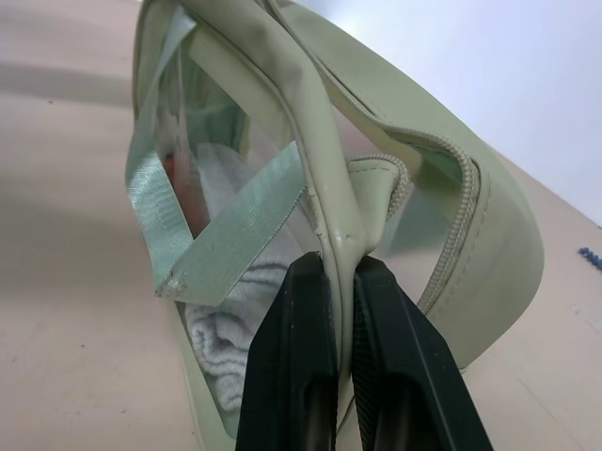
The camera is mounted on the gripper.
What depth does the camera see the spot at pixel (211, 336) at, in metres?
Along the camera's viewing axis, the spot at pixel (211, 336) is 0.171m out.
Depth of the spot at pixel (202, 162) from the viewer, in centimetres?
From the viewpoint of this photo, the spot at pixel (202, 162) is 20.5cm away.
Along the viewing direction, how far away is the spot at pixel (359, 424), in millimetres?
From the viewpoint of this photo, the spot at pixel (359, 424) is 70mm away.
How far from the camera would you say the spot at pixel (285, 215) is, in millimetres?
The distance from the camera to the spot at pixel (285, 215) is 100mm.
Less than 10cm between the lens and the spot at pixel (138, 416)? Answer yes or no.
No.
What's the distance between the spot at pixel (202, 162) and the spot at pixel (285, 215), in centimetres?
The distance from the spot at pixel (202, 162) to the spot at pixel (285, 215) is 12.1cm.
